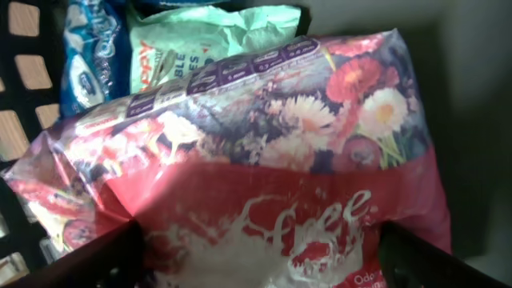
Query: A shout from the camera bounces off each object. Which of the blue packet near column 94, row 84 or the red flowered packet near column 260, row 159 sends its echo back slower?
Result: the blue packet
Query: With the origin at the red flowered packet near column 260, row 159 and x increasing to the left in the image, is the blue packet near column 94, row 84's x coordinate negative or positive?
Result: positive
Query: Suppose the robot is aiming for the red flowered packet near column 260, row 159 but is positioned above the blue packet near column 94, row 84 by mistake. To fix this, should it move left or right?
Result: right
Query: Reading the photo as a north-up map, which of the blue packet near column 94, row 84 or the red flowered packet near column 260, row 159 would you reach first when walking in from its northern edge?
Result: the blue packet
